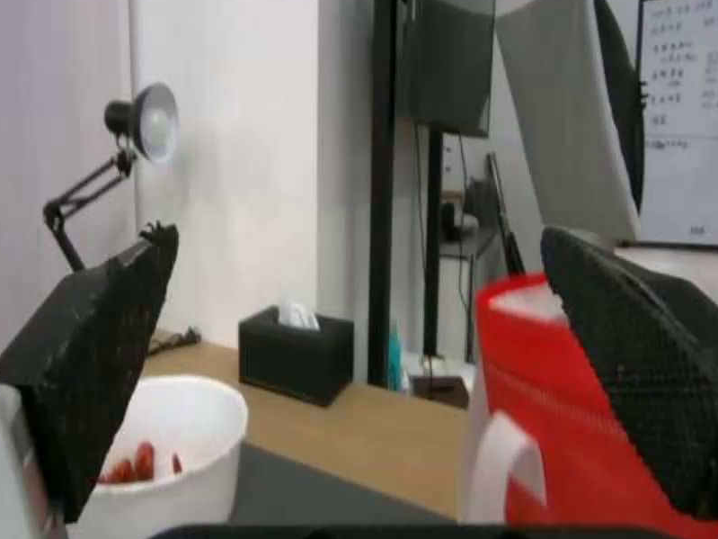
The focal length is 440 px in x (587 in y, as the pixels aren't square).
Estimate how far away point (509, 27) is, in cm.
173.7
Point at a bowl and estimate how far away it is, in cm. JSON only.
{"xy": [194, 417], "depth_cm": 62.9}
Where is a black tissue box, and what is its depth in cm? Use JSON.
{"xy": [305, 363], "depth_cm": 80.2}
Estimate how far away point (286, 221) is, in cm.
95.2
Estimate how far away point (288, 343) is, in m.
0.81
